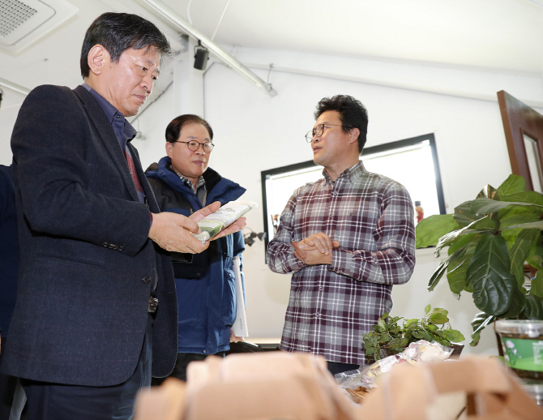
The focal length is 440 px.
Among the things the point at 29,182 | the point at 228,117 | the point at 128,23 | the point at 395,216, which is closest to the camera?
the point at 29,182

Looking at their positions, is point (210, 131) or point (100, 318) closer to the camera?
point (100, 318)

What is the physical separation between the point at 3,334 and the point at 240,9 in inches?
132

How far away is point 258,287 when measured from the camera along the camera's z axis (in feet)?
14.8

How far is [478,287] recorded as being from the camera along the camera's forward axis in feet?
3.94

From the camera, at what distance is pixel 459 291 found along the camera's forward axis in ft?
4.87

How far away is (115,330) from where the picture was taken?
0.98m

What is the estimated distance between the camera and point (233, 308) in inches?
83.4

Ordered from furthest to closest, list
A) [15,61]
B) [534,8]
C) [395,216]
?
[15,61], [534,8], [395,216]

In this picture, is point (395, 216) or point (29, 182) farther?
point (395, 216)

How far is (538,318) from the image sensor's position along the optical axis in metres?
1.30

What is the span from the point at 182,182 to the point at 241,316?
0.72 metres

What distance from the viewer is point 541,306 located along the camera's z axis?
4.33ft

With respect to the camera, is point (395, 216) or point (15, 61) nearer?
point (395, 216)

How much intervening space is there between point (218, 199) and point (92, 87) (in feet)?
3.60

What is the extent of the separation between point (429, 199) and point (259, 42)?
234 centimetres

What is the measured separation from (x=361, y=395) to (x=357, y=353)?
0.84m

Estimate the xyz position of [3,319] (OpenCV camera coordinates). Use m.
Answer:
(-0.84, 0.35, 1.40)

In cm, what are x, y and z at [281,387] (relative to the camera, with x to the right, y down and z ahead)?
(1, 13, 32)

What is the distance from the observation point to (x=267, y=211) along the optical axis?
15.1 ft

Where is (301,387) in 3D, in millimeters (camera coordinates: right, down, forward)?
(21, 128, 323)

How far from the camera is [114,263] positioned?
1017 mm

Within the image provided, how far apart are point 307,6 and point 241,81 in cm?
185
